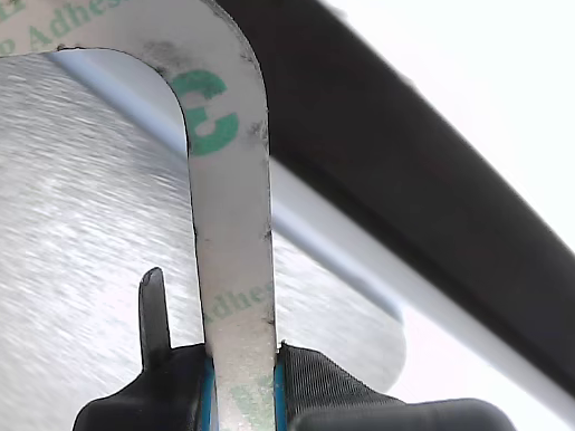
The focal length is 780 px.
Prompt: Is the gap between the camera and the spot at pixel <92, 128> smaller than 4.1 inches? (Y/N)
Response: N

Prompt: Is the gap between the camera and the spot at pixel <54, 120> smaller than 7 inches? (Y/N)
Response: Y

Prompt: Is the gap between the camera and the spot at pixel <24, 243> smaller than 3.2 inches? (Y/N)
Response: N

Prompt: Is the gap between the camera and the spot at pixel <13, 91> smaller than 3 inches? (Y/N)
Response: N

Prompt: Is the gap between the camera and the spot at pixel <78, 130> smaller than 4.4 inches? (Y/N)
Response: N

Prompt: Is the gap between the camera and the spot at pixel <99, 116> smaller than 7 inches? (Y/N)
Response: Y

